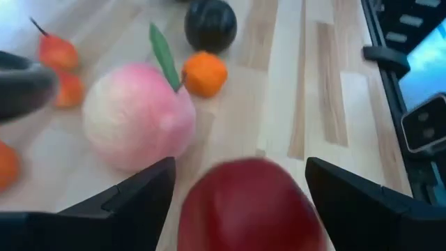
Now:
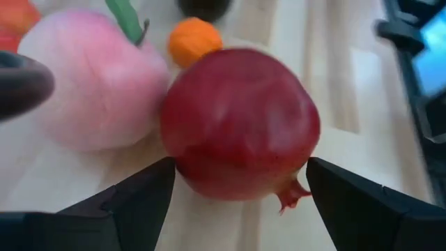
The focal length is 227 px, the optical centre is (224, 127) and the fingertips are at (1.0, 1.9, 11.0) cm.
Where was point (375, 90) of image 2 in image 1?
[362, 109]
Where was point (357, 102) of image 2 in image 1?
[346, 120]
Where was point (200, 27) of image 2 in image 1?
[208, 61]
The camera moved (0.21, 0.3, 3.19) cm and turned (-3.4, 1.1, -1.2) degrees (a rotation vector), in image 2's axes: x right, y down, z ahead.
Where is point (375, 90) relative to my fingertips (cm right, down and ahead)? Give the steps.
In image 1: (362, 109)
Lens distortion: small
Corrected for the turn = (362, 109) rotated by (3.4, -1.1, 1.2) degrees = (357, 98)
Disparity in x = 357 − 375 = -18 px
Pixels from centre = 357 − 224 = 133 px
Depth = (focal length × move right − pixels from centre × move ahead) ÷ disparity = (227 × 0.21 − 133 × 3.19) ÷ (-18) = (47.67 − 424.27) ÷ (-18) = -376.6 ÷ (-18) = 20.9 cm
Right of the camera ≈ 14.1 cm
Down from the camera ≈ -3.5 cm
From the fingertips = (right, down, depth) − fingertips = (14.1, -3.5, 20.9) − (1.0, 1.9, 11.0) = (13.1, -5.4, 9.9) cm
Would the fingertips close on that exact spot? no
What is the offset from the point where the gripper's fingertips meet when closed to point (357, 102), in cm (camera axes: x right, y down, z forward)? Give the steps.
In image 1: (346, 120)
Lens distortion: small
Corrected for the turn = (346, 120) rotated by (3.4, -1.1, 1.2) degrees = (341, 109)
Disparity in x = 341 − 357 = -16 px
Pixels from centre = 341 − 224 = 117 px
Depth = (focal length × move right − pixels from centre × move ahead) ÷ disparity = (227 × 0.21 − 117 × 3.19) ÷ (-16) = (47.67 − 373.23) ÷ (-16) = -325.56 ÷ (-16) = 20.3 cm
Right of the camera = (x − centre x) × depth ÷ focal length = (357 − 224) × 20.3 ÷ 227 = 11.9 cm
Down from the camera = (y − centre y) × depth ÷ focal length = (102 − 127) × 20.3 ÷ 227 = -2.2 cm
From the fingertips = (right, down, depth) − fingertips = (11.9, -2.2, 20.3) − (1.0, 1.9, 11.0) = (10.9, -4.1, 9.3) cm
Would the fingertips close on that exact spot? no
